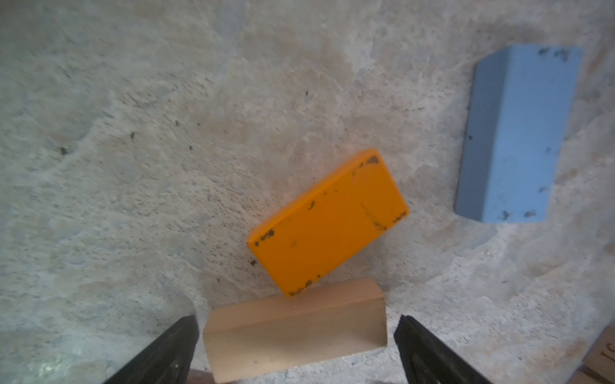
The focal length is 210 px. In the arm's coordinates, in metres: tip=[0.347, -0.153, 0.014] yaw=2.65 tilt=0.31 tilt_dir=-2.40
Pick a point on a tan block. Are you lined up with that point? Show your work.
Tan block: pixel (299, 335)
Spot straight below the gripper: (295, 329)
Gap right in the picture ≈ 0.001 m
Gap up in the picture ≈ 0.002 m
Picture right, in the arm's axes = (cos(yaw), sin(yaw)) = (cos(2.65), sin(2.65)) = (-0.882, 0.472)
Picture up, in the arm's axes = (-sin(yaw), cos(yaw)) = (-0.472, -0.882)
Move = gap right * picture right + gap up * picture up = 0.001 * (-0.882, 0.472) + 0.002 * (-0.472, -0.882) = (-0.002, -0.001) m
Goal = tip + move = (0.347, -0.153) + (-0.002, -0.001) = (0.345, -0.154) m
Distance to move = sqrt((-0.002)^2 + (-0.001)^2) = 0.002 m
Lined up (within 0.02 m)? 0.002 < 0.02, so yes
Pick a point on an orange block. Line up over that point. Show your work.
Orange block: pixel (327, 222)
Spot straight below the gripper: (295, 329)
Gap right in the picture ≈ 0.012 m
Gap up in the picture ≈ 0.046 m
Picture right, in the arm's axes = (cos(yaw), sin(yaw)) = (cos(2.65), sin(2.65)) = (-0.882, 0.472)
Picture up, in the arm's axes = (-sin(yaw), cos(yaw)) = (-0.472, -0.882)
Move = gap right * picture right + gap up * picture up = 0.012 * (-0.882, 0.472) + 0.046 * (-0.472, -0.882) = (-0.032, -0.035) m
Goal = tip + move = (0.347, -0.153) + (-0.032, -0.035) = (0.315, -0.188) m
Distance to move = sqrt((-0.032)^2 + (-0.035)^2) = 0.047 m
Lined up before the move (within 0.02 m)? 0.047 >= 0.02, so no
